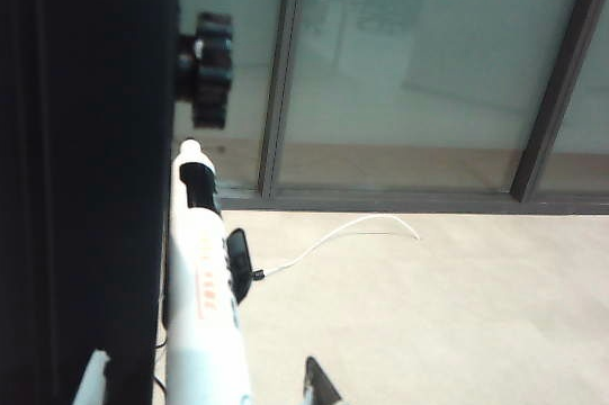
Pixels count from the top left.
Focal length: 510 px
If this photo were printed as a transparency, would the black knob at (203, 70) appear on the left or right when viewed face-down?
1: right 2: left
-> 1
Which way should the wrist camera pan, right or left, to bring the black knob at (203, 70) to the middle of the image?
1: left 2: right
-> 1
